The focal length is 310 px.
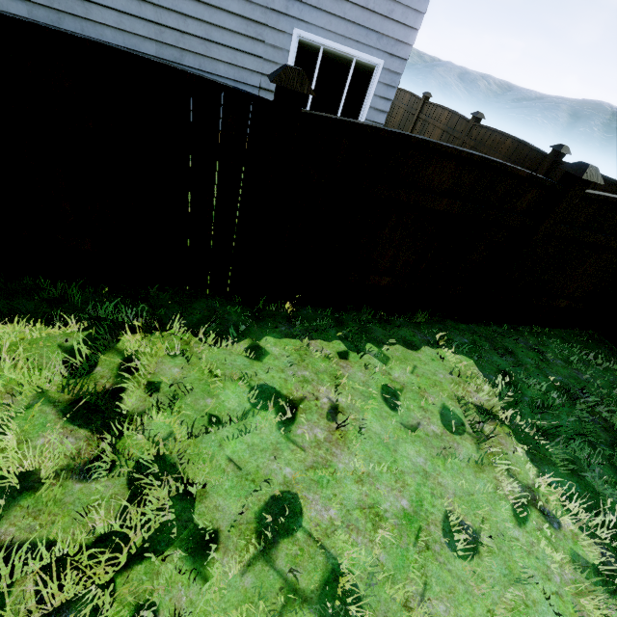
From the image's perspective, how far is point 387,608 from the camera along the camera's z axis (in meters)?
1.90

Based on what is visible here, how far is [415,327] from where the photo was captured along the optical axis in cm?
414

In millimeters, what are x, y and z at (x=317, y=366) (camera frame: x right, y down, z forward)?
(94, 601, 3178)

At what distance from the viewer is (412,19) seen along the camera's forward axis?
622 centimetres

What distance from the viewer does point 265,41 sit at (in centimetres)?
608

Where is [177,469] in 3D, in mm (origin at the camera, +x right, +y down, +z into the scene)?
(-911, 1126, 2150)

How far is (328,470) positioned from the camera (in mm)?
2420

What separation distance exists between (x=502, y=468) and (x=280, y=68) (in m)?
3.79

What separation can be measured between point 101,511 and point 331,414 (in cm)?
175

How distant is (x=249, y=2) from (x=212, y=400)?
23.3 ft

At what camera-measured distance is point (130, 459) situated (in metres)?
2.10

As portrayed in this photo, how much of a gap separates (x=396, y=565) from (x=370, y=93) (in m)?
8.24

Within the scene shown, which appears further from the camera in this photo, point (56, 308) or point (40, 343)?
point (56, 308)

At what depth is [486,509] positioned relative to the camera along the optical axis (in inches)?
98.0

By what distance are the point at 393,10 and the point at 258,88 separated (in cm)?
302

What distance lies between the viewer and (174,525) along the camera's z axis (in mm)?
1919

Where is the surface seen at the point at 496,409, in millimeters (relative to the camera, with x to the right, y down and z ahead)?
(2043, 1098, 3361)

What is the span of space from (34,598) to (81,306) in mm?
2184

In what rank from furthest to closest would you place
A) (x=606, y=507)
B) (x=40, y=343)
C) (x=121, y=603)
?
(x=606, y=507)
(x=40, y=343)
(x=121, y=603)

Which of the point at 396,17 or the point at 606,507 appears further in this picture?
the point at 396,17

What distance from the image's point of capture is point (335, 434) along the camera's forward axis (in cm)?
267

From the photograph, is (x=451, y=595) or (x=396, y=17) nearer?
(x=451, y=595)

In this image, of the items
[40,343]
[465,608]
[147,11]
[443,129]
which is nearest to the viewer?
[465,608]
